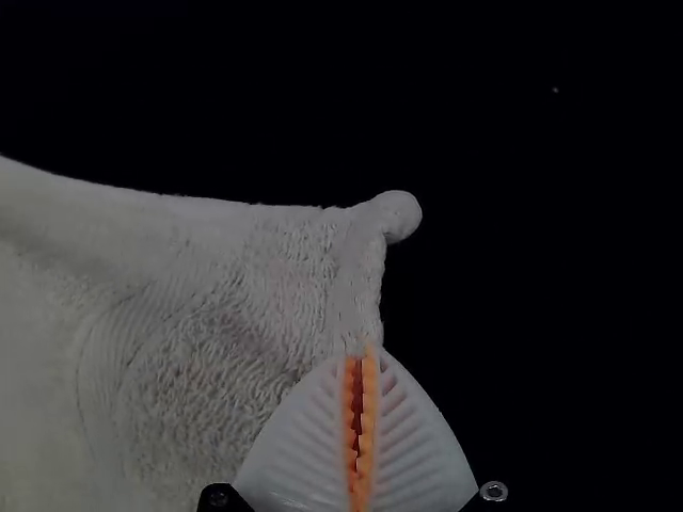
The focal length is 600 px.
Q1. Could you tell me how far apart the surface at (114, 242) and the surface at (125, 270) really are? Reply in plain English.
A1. Estimated: 1.0 centimeters.

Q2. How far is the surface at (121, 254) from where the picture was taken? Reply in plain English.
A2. The camera is 17.6 centimeters from the surface at (121, 254).

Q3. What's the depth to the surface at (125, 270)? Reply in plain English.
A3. Estimated at 17.5 centimeters.

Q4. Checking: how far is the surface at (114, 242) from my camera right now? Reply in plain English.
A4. That's 17.7 centimeters.

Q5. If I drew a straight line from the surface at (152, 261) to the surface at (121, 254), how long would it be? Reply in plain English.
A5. About 1.2 centimeters, straight-line.

